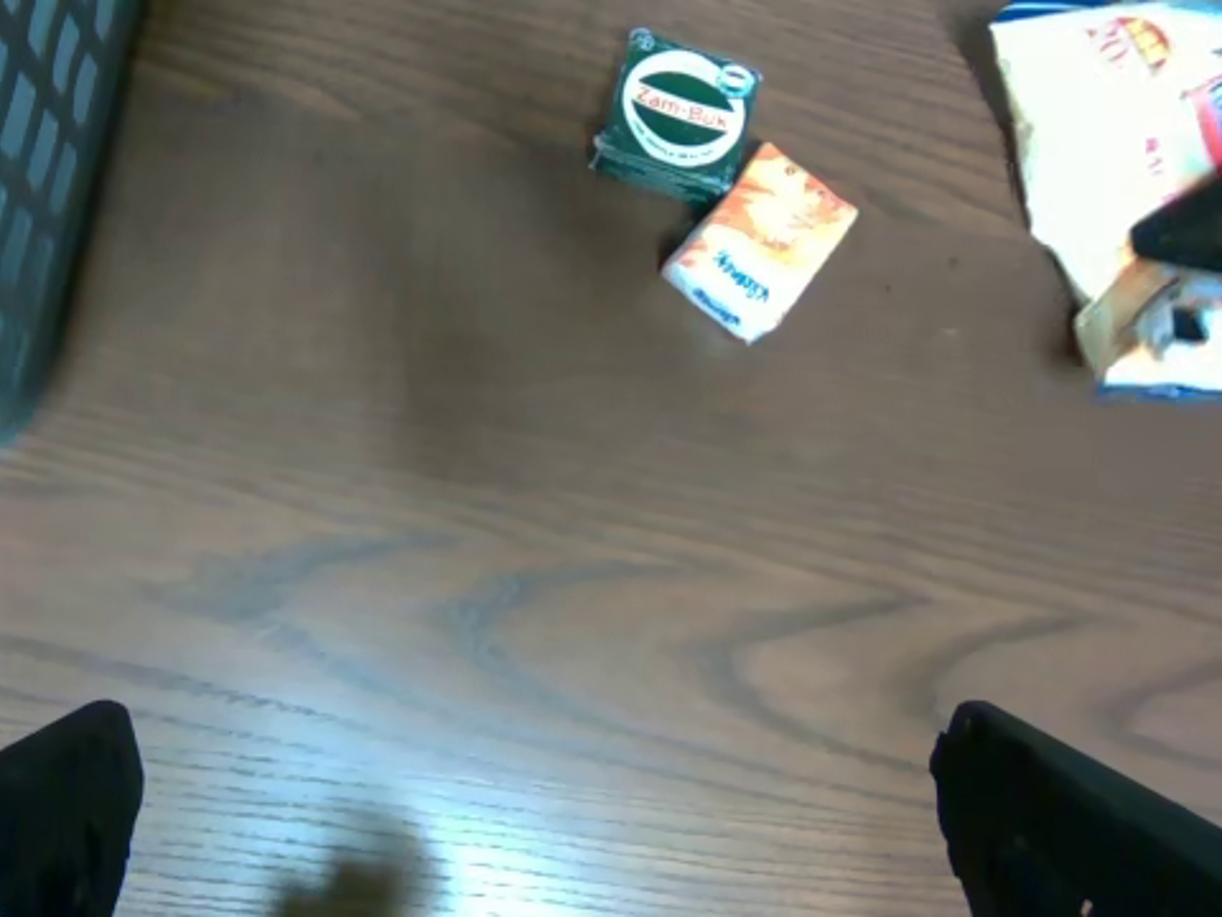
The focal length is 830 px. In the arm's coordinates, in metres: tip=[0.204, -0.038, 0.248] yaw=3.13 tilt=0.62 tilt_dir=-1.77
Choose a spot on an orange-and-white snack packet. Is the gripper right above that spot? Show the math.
Orange-and-white snack packet: at (742, 268)
Where the gripper would land: (444, 632)
Offset right in the picture ≈ 0.122 m
Offset up in the picture ≈ 0.154 m
Picture right, in the arm's axes = (cos(yaw), sin(yaw)) = (cos(3.13), sin(3.13)) = (-1.000, 0.012)
Picture up, in the arm's axes = (-sin(yaw), cos(yaw)) = (-0.012, -1.000)
Move = offset right × picture right + offset up × picture up = 0.122 × (-1.000, 0.012) + 0.154 × (-0.012, -1.000) = (-0.124, -0.153) m
Target = tip + move = (0.204, -0.038) + (-0.124, -0.153) = (0.080, -0.191) m
Length of the move = √((-0.124)² + (-0.153)²) = 0.197 m
Lined up (within 0.02 m)? 0.197 ≥ 0.02, so no
